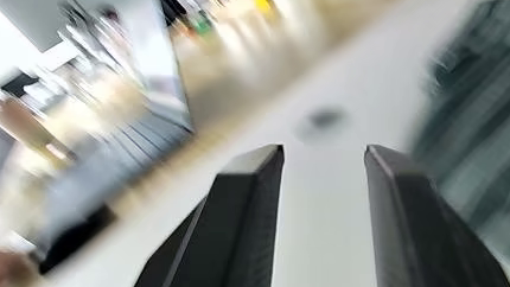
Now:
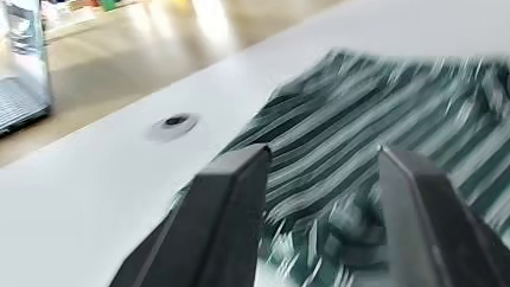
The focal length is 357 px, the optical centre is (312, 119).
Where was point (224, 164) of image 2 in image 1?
on the gripper
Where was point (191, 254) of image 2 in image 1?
on the gripper
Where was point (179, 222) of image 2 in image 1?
on the gripper
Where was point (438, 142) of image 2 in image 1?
out of view
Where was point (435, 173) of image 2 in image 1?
on the gripper
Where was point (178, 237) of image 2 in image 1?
on the gripper
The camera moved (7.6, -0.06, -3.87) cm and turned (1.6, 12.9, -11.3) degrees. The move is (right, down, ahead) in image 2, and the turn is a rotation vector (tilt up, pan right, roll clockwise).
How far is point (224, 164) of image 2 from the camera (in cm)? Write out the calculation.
In image 1: it moves with the camera, so can't triangulate
Depth by eye ~ 8.2 cm
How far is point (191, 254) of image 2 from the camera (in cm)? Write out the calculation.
In image 1: it moves with the camera, so can't triangulate
Depth by eye ~ 6.0 cm
